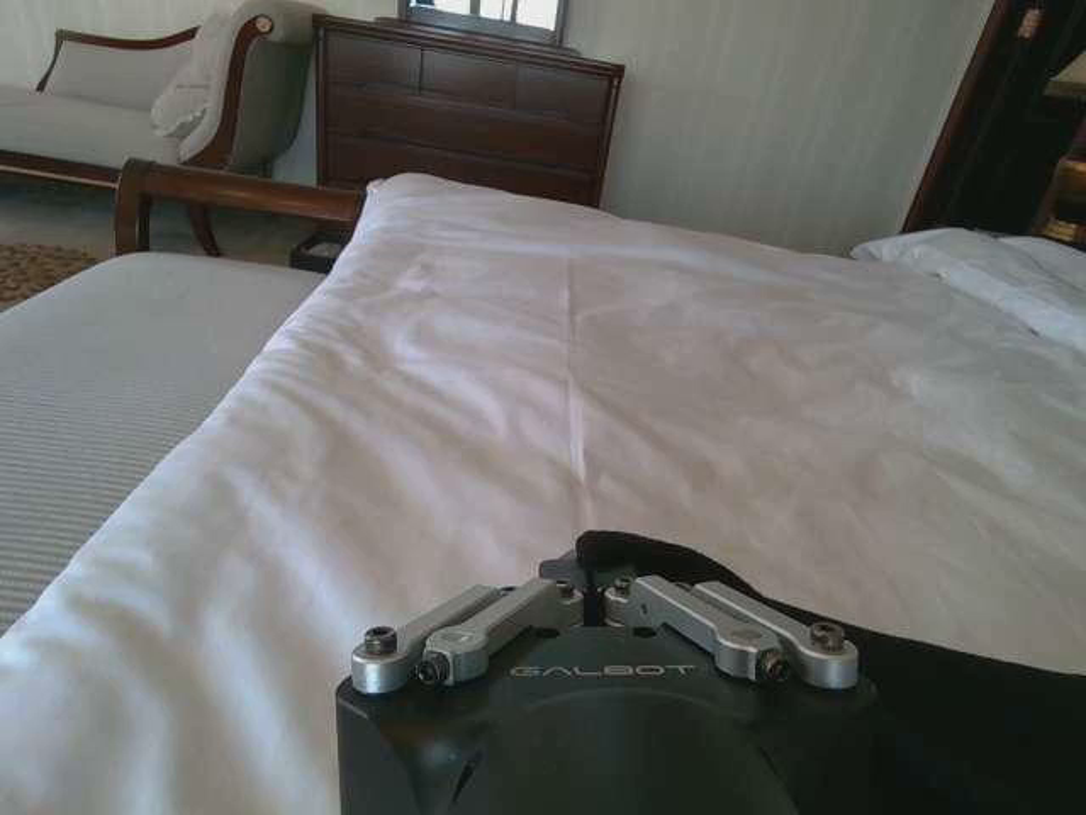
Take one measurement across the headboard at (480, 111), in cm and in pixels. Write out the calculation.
Physical span ~ 113.5 cm
Edge pixels: (317, 100), (613, 121)
Span in the image = sqrt((613 - 317)**2 + (121 - 100)**2) = 297 px
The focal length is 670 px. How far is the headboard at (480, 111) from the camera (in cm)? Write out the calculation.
Distance = focal length * physical span / span in the image = 670 * 113.5 / 297 = 256.0 cm
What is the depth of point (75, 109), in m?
2.58
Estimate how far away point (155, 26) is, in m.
2.79
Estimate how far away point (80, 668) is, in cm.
30.4
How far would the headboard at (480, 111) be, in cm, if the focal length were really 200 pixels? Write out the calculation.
Distance = focal length * physical span / span in the image = 200 * 113.5 / 297 = 76.4 cm
